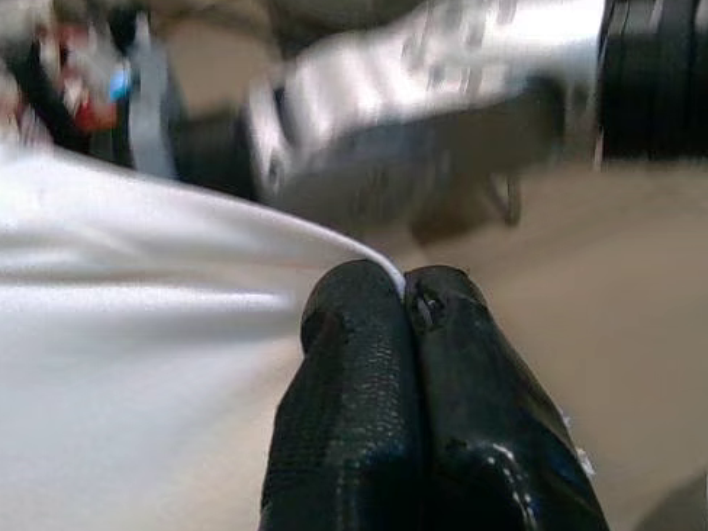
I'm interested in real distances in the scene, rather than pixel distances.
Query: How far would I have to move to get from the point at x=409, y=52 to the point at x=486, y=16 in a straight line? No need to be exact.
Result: It comes to 3 cm.
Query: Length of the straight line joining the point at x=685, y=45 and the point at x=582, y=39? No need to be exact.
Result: Roughly 3 cm in a straight line.
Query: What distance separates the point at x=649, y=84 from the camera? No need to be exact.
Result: Roughly 17 cm from the viewpoint.
